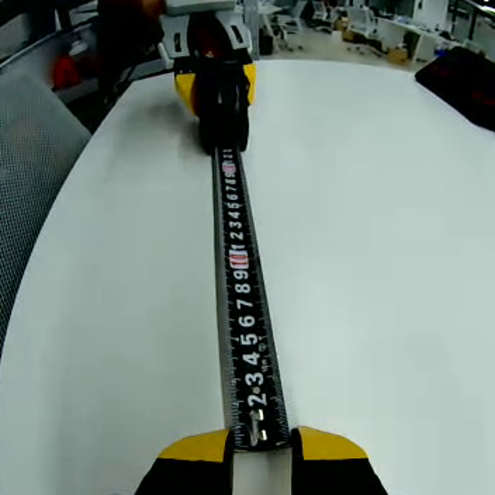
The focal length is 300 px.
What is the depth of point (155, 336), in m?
0.153
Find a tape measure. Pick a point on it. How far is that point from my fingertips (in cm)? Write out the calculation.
Where the fingertips would meet: at (273, 418), depth: about 12.5 cm
Tape measure: at (256, 412), depth: about 12.0 cm
Ahead = object depth - fingertip depth = 12.0 - 12.5 = -0.5 cm
Right of the fingertips: about -0.7 cm
Down from the fingertips: about -0.5 cm
Distance = sqrt(ahead^2 + right^2 + down^2) = sqrt((-0.5)^2 + (-0.7)^2 + (-0.5)^2) = 1.0 cm
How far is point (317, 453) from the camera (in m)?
0.083
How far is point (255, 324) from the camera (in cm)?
15.2
